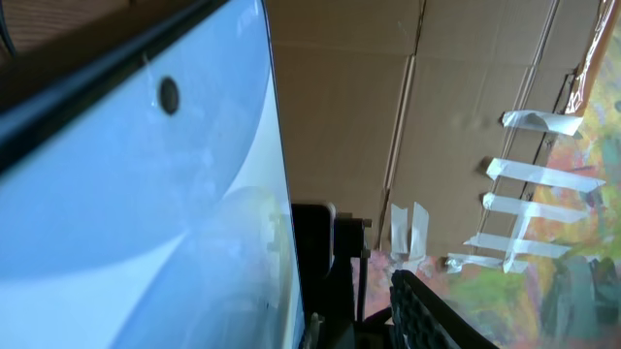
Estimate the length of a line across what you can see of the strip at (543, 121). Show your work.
Actual span ~ 20.5 cm
Edge pixels: (503, 116), (579, 126)
Apparent span = sqrt((579 - 503)**2 + (126 - 116)**2) = 77 px
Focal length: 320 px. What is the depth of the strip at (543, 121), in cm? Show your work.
Distance = focal length * actual span / apparent span = 320 * 20.5 / 77 = 85.2 cm
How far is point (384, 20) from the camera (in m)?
0.782
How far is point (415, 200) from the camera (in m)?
0.965
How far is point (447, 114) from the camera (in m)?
0.857
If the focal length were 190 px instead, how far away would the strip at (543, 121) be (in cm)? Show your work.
Distance = focal length * actual span / apparent span = 190 * 20.5 / 77 = 50.6 cm
